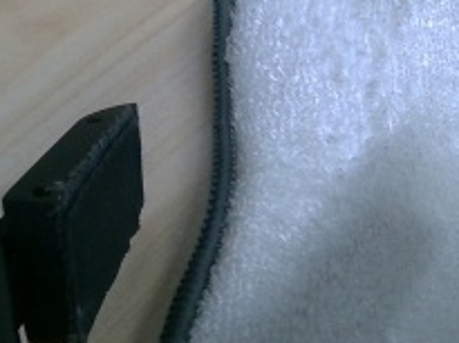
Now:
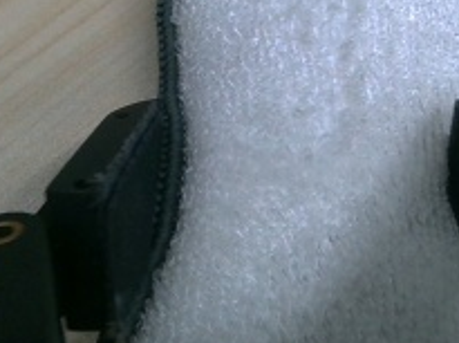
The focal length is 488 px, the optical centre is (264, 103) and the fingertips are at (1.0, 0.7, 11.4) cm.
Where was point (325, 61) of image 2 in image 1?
[354, 97]
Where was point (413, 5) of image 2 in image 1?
[426, 53]
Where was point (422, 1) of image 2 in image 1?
[434, 49]
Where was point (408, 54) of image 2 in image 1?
[423, 93]
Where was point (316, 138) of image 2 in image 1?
[347, 161]
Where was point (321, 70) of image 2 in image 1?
[350, 105]
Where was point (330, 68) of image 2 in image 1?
[358, 103]
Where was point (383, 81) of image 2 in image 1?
[402, 115]
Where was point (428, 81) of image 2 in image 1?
[440, 116]
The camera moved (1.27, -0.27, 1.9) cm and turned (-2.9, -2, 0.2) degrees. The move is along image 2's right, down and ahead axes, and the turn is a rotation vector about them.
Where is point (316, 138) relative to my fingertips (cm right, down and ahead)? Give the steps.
Match in image 1: (347, 161)
Lens distortion: small
Corrected for the turn = (347, 161) rotated by (2.9, 2, -0.2) degrees = (364, 136)
Parallax in x = 364 - 316 = 48 px
Pixels from centre = 364 - 264 = 100 px
Depth = (focal length * move right - pixels from centre * move ahead) / parallax = (488 * 1.27 - 100 * 1.9) / 48 = (619.76 - 190) / 48 = 429.76 / 48 = 9.0 cm
Right of the camera = (x - centre x) * depth / focal length = (316 - 264) * 9.0 / 488 = 1.0 cm
Down from the camera = (y - centre y) * depth / focal length = (138 - 103) * 9.0 / 488 = 0.6 cm
From the fingertips = (right, down, depth) - fingertips = (1.0, 0.6, 9.0) - (1.0, 0.7, 11.4) = (0.0, -0.1, -2.4) cm
If I closed now, would that point be between the fingertips? yes
